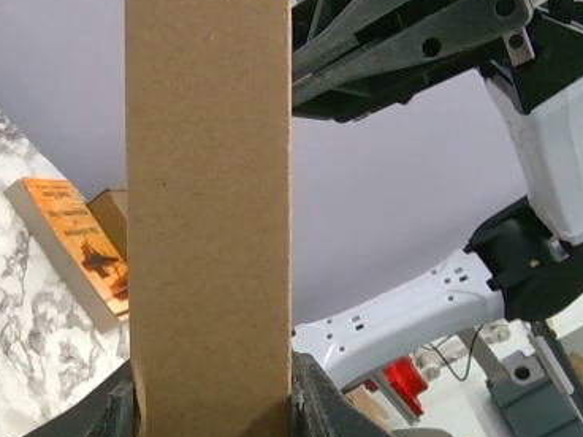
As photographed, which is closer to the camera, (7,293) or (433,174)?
(7,293)

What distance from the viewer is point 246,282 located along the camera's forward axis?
111 millimetres

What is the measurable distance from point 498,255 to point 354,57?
1.206ft

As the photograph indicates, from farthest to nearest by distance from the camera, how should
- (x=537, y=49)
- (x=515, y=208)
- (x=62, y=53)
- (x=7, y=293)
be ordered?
(x=62, y=53), (x=515, y=208), (x=7, y=293), (x=537, y=49)

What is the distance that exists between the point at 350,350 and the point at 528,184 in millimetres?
208

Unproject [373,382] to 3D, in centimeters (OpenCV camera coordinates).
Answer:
(20.7, 41.8, 156.4)

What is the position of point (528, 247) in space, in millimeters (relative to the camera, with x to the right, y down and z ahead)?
(211, 27, 570)

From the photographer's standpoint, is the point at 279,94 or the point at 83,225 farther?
the point at 83,225

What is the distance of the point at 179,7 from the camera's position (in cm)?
11.3

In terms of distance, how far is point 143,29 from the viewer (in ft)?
0.37

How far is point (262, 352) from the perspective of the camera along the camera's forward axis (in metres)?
0.11

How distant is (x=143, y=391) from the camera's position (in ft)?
0.36

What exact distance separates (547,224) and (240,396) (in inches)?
19.47

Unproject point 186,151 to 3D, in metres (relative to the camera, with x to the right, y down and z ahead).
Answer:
(-0.019, -0.012, 0.111)

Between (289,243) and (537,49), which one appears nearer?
(289,243)

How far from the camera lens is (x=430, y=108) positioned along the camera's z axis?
816 millimetres

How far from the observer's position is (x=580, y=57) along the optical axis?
0.39 meters

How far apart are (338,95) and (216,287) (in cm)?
21.1

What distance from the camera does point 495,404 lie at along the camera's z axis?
2.93 m

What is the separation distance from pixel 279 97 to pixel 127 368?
0.06 metres

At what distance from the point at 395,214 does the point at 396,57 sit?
616mm

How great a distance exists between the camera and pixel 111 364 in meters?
0.58

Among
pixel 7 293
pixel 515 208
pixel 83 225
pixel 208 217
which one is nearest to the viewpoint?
pixel 208 217
